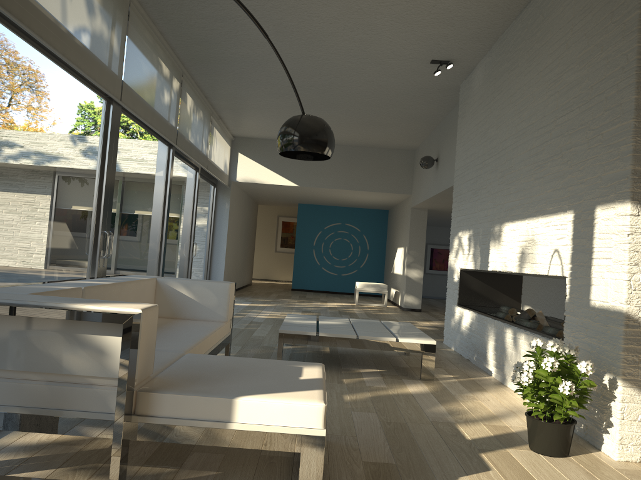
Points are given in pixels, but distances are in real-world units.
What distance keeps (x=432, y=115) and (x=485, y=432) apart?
5.76 metres

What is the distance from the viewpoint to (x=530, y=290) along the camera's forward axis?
9.33m

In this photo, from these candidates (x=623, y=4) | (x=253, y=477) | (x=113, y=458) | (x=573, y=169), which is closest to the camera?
(x=113, y=458)

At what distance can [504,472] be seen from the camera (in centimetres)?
246

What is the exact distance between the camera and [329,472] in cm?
230

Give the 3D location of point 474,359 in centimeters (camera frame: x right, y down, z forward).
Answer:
(144, 119, 519)

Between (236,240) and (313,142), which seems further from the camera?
(236,240)

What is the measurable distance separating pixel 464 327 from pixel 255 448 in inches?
157

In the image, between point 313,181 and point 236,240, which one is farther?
point 236,240

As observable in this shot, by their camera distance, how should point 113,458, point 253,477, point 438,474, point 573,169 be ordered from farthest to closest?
point 573,169 > point 438,474 > point 253,477 > point 113,458

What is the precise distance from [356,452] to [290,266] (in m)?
15.2

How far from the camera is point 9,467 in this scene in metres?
2.12

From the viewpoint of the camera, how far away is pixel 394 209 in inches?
510

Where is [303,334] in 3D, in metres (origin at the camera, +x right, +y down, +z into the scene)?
(-0.13, 0.79, 4.29)

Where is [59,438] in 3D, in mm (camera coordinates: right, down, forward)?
(-1155, 912, 2458)

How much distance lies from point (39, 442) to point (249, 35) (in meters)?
4.32

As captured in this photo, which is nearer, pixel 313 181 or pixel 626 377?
pixel 626 377

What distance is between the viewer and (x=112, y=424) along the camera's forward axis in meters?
1.96

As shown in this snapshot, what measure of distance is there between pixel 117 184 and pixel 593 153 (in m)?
3.87

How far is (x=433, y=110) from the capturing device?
7736 millimetres

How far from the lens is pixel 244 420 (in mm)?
1972

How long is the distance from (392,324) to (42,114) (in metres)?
3.42

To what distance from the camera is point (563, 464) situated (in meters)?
2.61
